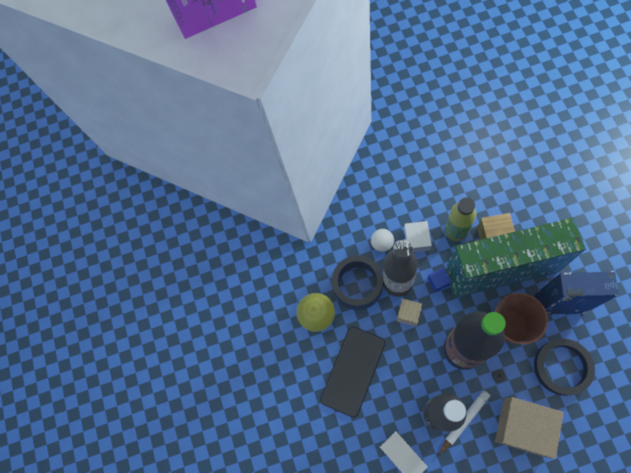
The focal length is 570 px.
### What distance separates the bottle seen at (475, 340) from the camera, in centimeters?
The depth is 87.6 cm.

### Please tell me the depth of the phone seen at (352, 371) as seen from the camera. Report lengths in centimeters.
The depth is 109.2 cm.

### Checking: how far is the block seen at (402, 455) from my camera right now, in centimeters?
Estimated at 102.1 cm.

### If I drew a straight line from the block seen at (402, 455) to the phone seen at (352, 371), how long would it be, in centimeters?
I'd say 17.2 cm.

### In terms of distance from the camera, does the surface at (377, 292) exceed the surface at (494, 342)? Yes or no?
yes

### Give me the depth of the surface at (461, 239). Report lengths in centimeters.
I'd say 114.9 cm.

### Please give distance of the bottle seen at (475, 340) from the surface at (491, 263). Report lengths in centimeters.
16.1 cm

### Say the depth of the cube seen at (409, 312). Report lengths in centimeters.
I'd estimate 108.6 cm.

